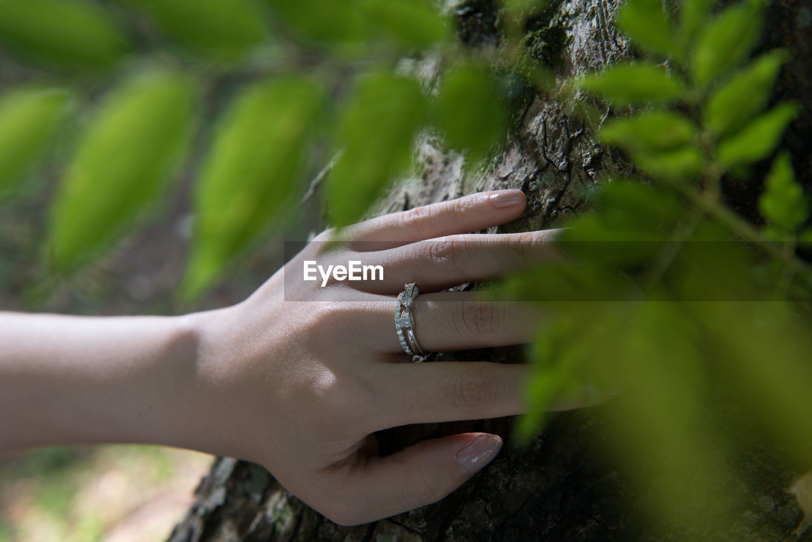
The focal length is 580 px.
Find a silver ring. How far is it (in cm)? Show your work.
Location: (408, 320)
Opposite edges: (405, 285), (410, 355)
Size in the image = sqrt((410 - 405)^2 + (355 - 285)^2) = 70 px
Actual size ≈ 2.0 cm
Distance from the camera = focal length * actual size / size in the image = 580 * 2.0 / 70 = 16.6 cm
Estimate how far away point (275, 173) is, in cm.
7.7
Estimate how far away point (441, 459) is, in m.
0.169
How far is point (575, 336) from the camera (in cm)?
9.0
